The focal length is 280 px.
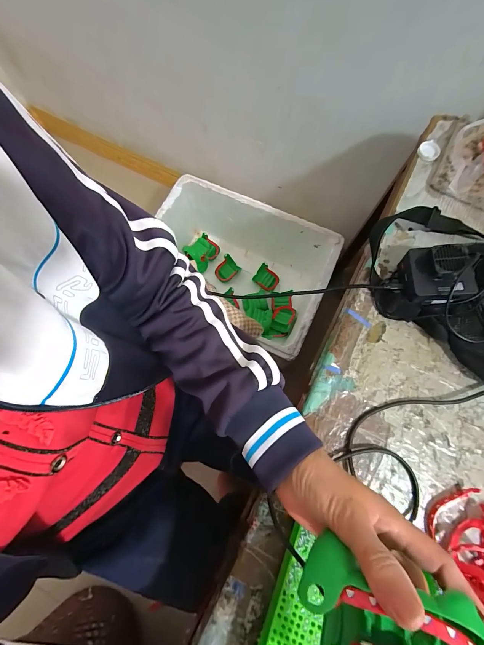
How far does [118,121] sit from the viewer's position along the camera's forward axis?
1.071m

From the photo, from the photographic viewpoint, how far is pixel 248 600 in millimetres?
314

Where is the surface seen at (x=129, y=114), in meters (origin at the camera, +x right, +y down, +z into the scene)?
(-0.418, -0.779, 1.038)

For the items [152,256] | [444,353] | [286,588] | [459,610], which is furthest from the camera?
[444,353]

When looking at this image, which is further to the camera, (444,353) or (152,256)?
(444,353)

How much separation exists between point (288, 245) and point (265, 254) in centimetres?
13.4

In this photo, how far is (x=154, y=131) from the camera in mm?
1075

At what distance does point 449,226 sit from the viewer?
0.432 metres

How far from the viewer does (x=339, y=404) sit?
1.210 ft

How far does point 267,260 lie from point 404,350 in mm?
867

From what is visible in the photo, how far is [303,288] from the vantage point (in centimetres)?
110.8

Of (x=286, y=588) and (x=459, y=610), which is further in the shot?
(x=286, y=588)

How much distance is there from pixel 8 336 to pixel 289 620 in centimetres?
38.3

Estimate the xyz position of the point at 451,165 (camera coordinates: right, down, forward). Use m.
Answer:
(0.353, -0.266, 0.462)

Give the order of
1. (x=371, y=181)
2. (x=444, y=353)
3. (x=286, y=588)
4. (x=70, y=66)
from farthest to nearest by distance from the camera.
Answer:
(x=70, y=66)
(x=371, y=181)
(x=444, y=353)
(x=286, y=588)

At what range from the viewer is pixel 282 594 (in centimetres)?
30.1

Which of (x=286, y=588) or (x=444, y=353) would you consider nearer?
(x=286, y=588)

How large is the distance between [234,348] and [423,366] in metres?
0.279

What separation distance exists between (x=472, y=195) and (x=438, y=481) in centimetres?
44.3

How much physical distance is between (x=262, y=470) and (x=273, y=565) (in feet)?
0.565

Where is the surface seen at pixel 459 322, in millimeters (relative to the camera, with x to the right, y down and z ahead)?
(301, -1, 382)

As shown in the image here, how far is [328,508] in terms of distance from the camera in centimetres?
19.9

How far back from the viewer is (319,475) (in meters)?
0.214
